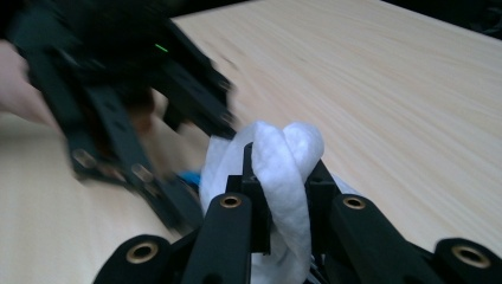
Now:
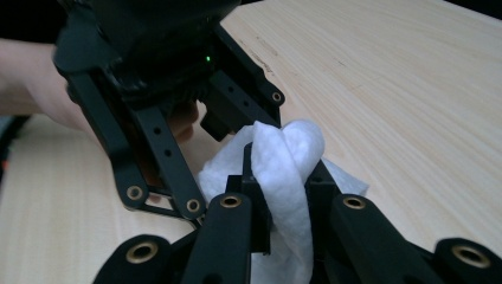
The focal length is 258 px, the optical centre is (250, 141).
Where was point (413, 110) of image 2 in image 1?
[367, 98]
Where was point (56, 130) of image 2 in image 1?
[20, 131]
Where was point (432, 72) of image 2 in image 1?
[384, 65]
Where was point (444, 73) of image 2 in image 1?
[394, 66]
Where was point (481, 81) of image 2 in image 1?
[424, 71]
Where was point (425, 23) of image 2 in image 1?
[377, 24]
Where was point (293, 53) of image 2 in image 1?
[258, 53]
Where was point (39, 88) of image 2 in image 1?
[1, 76]
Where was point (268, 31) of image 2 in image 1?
[234, 34]
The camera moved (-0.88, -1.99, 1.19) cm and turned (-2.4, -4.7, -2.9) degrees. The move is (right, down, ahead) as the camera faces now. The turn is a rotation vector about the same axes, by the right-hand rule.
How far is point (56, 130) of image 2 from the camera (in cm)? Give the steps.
Same point in image 1: (20, 131)
Lens distortion: small
With the camera's turn undone = (20, 131) rotated by (2.4, 4.7, 2.9) degrees = (56, 111)
Parallax in y = 111 − 130 = -19 px
Pixels from centre = 111 − 141 = -30 px
Depth = (focal length × move down − pixels from centre × move ahead) / parallax = (258 × (-1.99) − (-30) × 1.19) / (-19) = (-513.42 − (-35.7)) / (-19) = -477.72 / (-19) = 25.1 cm
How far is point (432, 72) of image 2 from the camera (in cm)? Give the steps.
Same point in image 1: (384, 65)
Lens distortion: small
With the camera's turn undone = (384, 65) rotated by (2.4, 4.7, 2.9) degrees = (418, 57)
Parallax in y = 57 − 72 = -15 px
Pixels from centre = 57 − 141 = -84 px
Depth = (focal length × move down − pixels from centre × move ahead) / parallax = (258 × (-1.99) − (-84) × 1.19) / (-15) = (-513.42 − (-99.96)) / (-15) = -413.46 / (-15) = 27.6 cm
